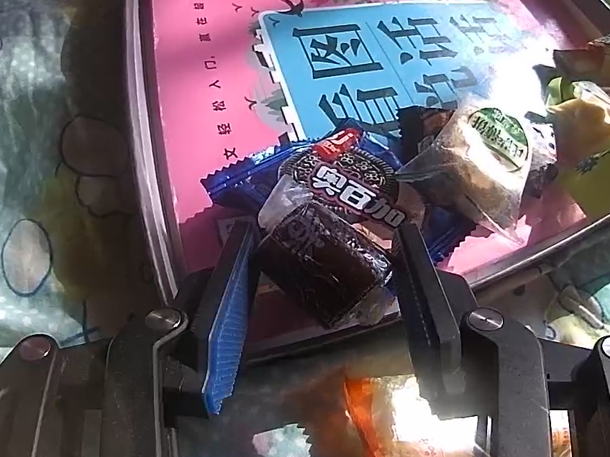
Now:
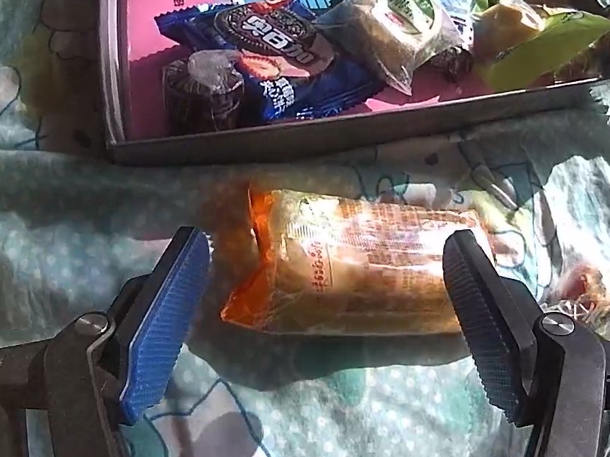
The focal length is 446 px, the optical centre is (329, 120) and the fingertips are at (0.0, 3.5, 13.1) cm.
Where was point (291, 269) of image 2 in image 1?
out of view
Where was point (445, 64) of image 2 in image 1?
[531, 182]
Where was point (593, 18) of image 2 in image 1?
out of view
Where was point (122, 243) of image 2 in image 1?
[209, 447]
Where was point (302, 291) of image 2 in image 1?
out of view
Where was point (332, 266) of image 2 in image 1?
out of view
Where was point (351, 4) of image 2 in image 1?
[442, 147]
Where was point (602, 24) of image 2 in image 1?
out of view
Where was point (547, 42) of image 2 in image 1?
out of view
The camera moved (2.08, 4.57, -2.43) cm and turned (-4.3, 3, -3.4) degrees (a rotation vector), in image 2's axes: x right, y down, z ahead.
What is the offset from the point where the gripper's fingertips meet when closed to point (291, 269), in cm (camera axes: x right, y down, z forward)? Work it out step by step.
Match in image 1: out of view, so can't triangulate
Depth by eye ≈ 12.3 cm
Right of the camera ≈ -1.1 cm
Down from the camera ≈ 4.3 cm
Offset = (right, down, depth) - fingertips = (-1.1, 4.3, 12.3) - (0.0, 3.5, 13.1) = (-1.1, 0.8, -0.8) cm
Would the fingertips close on that exact spot? yes
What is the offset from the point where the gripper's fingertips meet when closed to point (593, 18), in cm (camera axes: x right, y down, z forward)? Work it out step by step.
Match in image 1: out of view, so can't triangulate
Depth by eye ≈ 19.3 cm
Right of the camera ≈ 13.4 cm
Down from the camera ≈ -5.2 cm
Offset = (right, down, depth) - fingertips = (13.4, -5.2, 19.3) - (0.0, 3.5, 13.1) = (13.4, -8.7, 6.2) cm
Would the fingertips close on that exact spot? no
